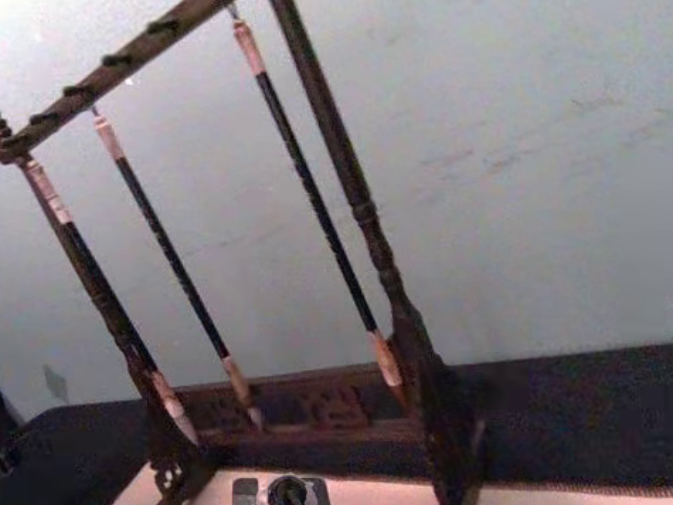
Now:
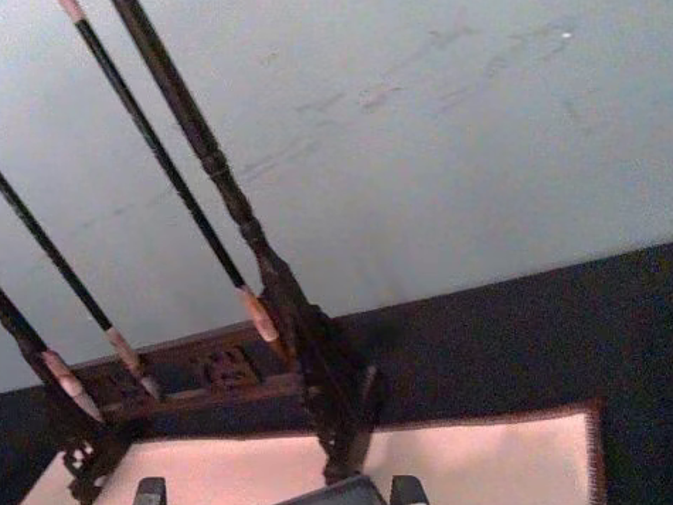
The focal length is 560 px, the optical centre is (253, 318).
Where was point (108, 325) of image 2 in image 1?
[225, 353]
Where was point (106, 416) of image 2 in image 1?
[203, 440]
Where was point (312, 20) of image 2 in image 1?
[450, 81]
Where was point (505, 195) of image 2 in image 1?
[629, 263]
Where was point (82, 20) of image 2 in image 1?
[263, 73]
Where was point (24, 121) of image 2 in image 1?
[148, 152]
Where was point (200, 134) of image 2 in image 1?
[356, 183]
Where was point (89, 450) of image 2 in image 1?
[179, 472]
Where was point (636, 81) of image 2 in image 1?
out of view
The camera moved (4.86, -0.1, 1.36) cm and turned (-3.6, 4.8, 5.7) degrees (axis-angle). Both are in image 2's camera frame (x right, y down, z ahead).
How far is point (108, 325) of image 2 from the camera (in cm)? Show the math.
Same point in image 1: (225, 353)
Lens distortion: small
Without the rotation = (225, 353) rotated by (3.6, -4.8, -5.7) degrees = (180, 323)
Disparity in x = 180 - 108 = 72 px
Pixels from centre = 180 - 253 = -73 px
Depth = (focal length × move right - pixels from centre × move ahead) / disparity = (560 × 4.86 - (-73) × 1.36) / 72 = (2721.6 - (-99.28)) / 72 = 2820.88 / 72 = 39.2 cm
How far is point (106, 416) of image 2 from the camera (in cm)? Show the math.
Same point in image 1: (203, 440)
Lens distortion: small
Without the rotation = (203, 440) rotated by (3.6, -4.8, -5.7) degrees = (167, 411)
Disparity in x = 167 - 106 = 61 px
Pixels from centre = 167 - 253 = -86 px
Depth = (focal length × move right - pixels from centre × move ahead) / disparity = (560 × 4.86 - (-86) × 1.36) / 61 = (2721.6 - (-116.96)) / 61 = 2838.56 / 61 = 46.5 cm
